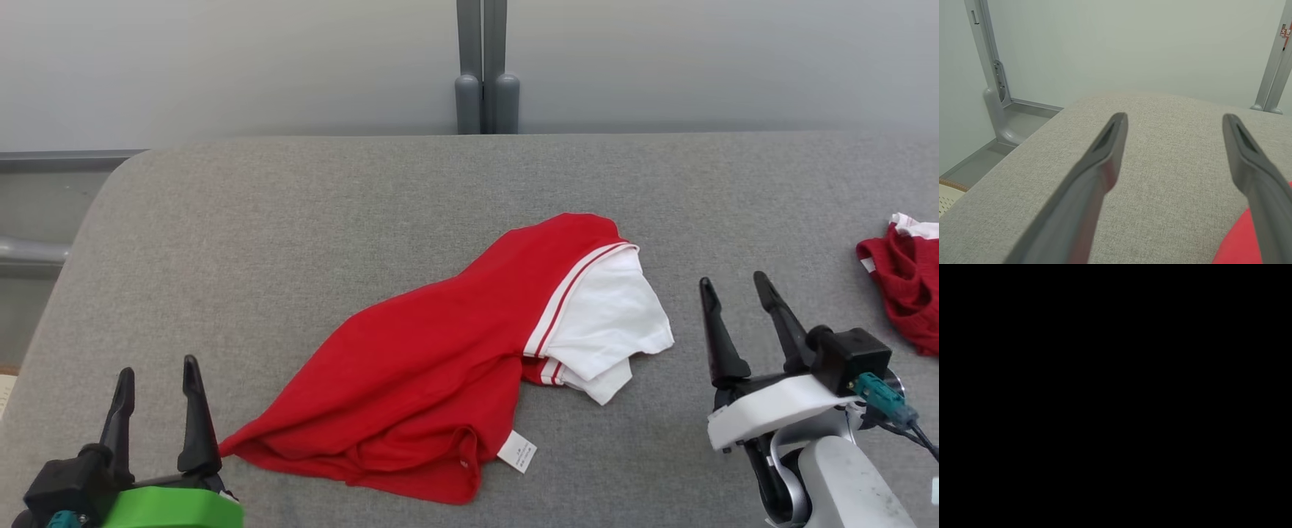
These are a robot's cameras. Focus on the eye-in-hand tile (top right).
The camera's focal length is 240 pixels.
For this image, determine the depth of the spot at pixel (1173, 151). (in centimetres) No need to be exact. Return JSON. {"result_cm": 33}
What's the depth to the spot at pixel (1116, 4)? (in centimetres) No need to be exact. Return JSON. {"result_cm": 71}
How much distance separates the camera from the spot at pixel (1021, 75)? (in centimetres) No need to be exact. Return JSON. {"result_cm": 100}
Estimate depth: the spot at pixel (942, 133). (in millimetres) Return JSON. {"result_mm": 687}
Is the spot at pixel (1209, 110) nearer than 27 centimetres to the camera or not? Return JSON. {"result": false}
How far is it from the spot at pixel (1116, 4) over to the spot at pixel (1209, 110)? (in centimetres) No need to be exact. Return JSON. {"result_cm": 48}
